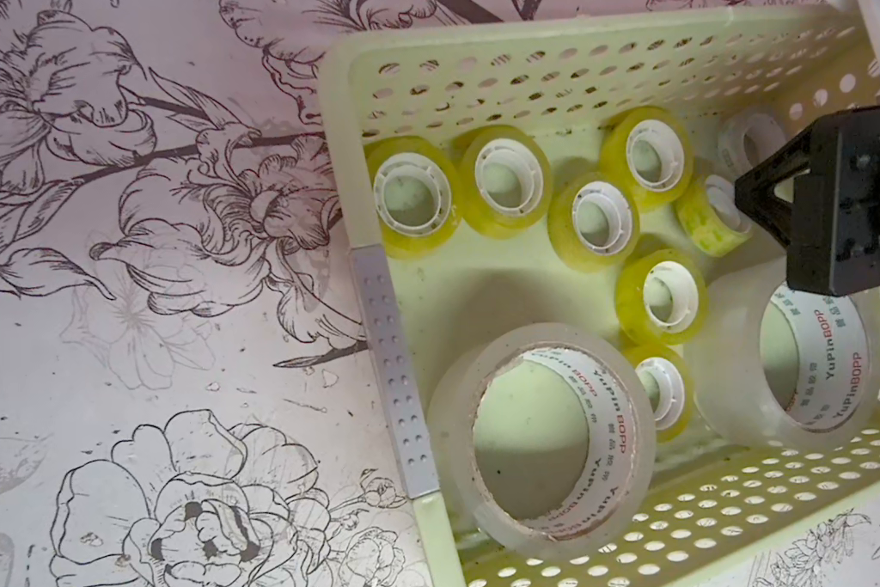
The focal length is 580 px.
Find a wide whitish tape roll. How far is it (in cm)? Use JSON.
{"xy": [784, 363], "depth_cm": 33.7}
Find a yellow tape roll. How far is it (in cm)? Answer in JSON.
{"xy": [417, 205], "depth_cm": 27.2}
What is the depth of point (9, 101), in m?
0.224
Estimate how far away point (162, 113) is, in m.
0.242
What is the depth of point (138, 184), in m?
0.238
